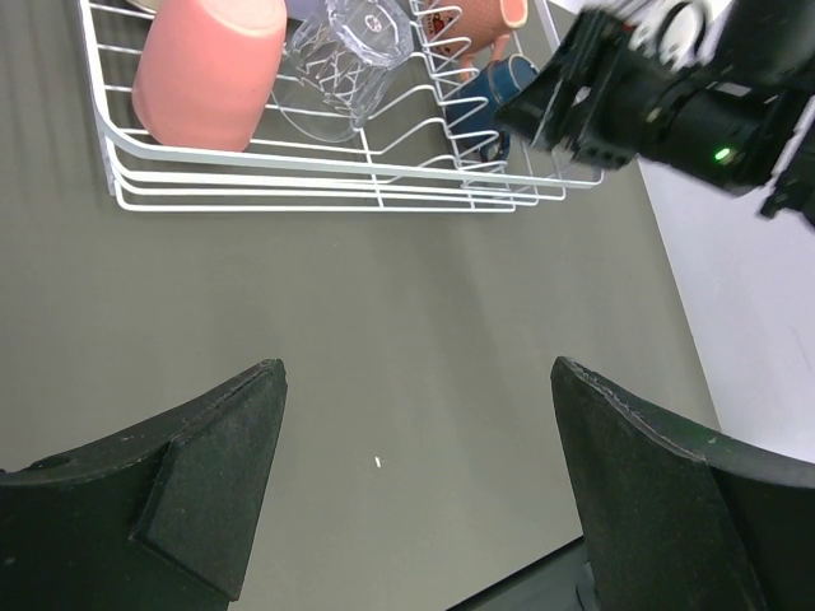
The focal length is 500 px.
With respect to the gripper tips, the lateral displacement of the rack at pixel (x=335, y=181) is 6.8cm left.
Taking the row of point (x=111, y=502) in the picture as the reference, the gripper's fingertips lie above it.
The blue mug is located 37.1cm from the end effector's fingertips.
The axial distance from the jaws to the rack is 25.7cm.
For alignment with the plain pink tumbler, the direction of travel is left.
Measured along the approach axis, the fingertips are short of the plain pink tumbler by 17.7cm.
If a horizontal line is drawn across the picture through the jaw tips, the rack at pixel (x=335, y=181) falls above it.
